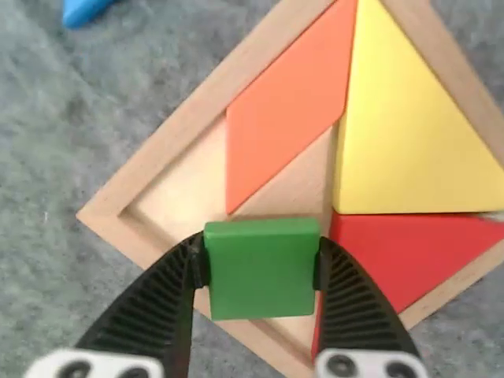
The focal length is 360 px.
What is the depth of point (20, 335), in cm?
14.2
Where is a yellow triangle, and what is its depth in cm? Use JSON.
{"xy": [402, 134], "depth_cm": 11.3}
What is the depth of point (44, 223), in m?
0.126
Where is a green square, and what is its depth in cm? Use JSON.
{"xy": [261, 268], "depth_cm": 11.5}
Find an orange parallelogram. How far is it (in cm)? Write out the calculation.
Position in the image: (287, 103)
Edges: (260, 75), (319, 136)
Span in pixels = sqrt((319 - 260)**2 + (136 - 75)**2) = 85 px
True span ~ 2.6 cm
Depth = focal length * true span / span in pixels = 360 * 2.6 / 85 = 11.0 cm
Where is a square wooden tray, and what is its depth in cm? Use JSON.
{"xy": [161, 168], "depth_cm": 11.5}
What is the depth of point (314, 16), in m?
0.101
